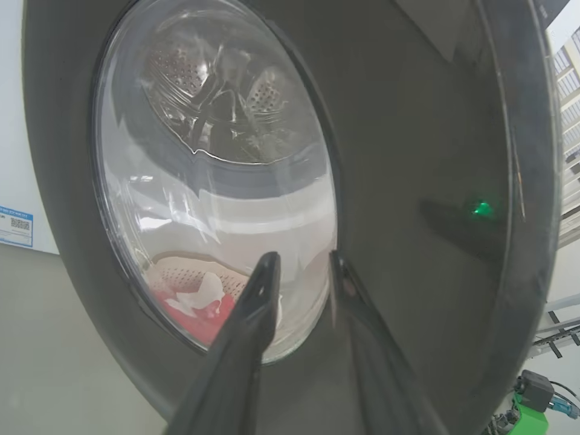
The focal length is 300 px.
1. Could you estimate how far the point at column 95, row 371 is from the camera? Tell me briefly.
Looks like 21.0 inches.
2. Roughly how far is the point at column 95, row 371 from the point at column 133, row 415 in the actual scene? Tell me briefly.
approx 4.3 inches
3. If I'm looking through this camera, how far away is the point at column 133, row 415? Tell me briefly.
It's 20.8 inches away.
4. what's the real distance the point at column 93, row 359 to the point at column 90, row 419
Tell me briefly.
It comes to 4.0 inches.
